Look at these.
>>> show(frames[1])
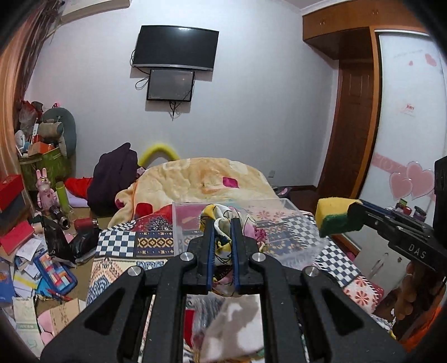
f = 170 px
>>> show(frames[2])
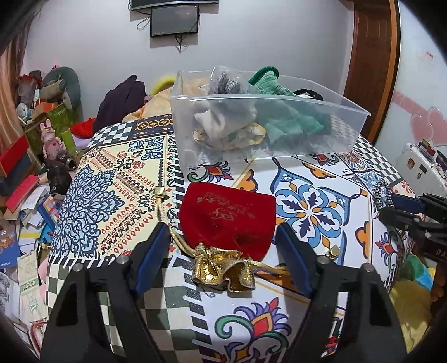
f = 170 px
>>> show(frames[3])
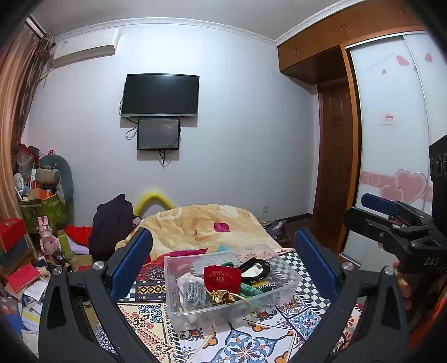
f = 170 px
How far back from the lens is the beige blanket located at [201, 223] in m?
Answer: about 0.90 metres
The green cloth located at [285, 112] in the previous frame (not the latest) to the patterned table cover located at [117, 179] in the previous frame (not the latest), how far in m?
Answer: about 0.19 metres
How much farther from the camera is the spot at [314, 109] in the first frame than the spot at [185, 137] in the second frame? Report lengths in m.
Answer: 1.74 metres
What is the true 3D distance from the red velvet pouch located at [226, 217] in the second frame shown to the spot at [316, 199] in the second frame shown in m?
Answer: about 0.10 metres
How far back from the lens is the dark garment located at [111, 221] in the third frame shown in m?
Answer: about 0.78 metres
